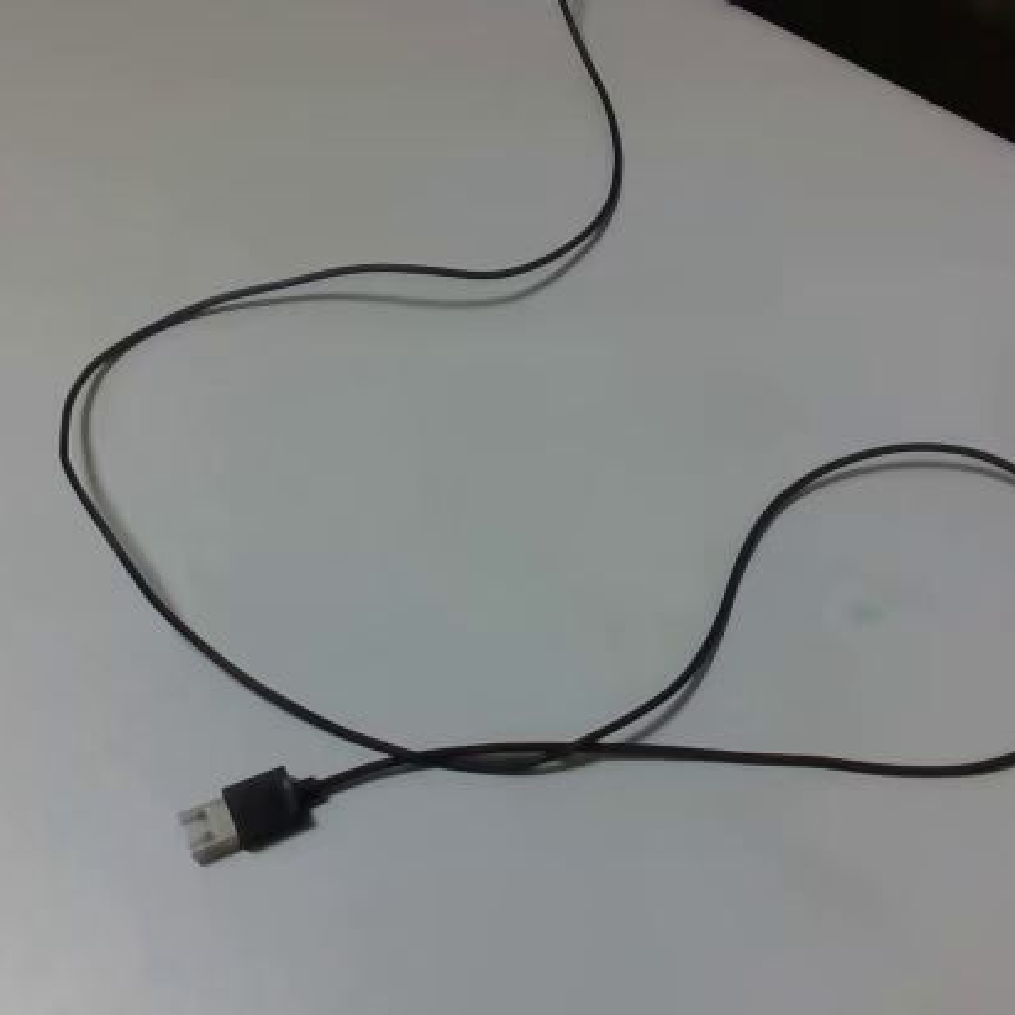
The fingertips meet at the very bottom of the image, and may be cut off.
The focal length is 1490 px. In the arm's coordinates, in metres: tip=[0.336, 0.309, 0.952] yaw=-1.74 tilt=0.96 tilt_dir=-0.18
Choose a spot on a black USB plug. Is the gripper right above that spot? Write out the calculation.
Black USB plug: pixel (240, 816)
Where the gripper would land: below the image
Gap right in the image ~ -0.058 m
Gap up in the image ~ 0.107 m
Image right, in the arm's axes = (cos(yaw), sin(yaw)) = (cos(-1.74), sin(-1.74)) = (-0.168, -0.986)
Image up, in the arm's axes = (-sin(yaw), cos(yaw)) = (0.986, -0.168)
Move = gap right * image right + gap up * image up = -0.058 * (-0.168, -0.986) + 0.107 * (0.986, -0.168) = (0.115, 0.039) m
Target = tip + move = (0.336, 0.309) + (0.115, 0.039) = (0.451, 0.348) m
Distance to move = sqrt(0.115**2 + 0.039**2) = 0.121 m
Lined up (within 0.02 m)? 0.121 >= 0.02, so no
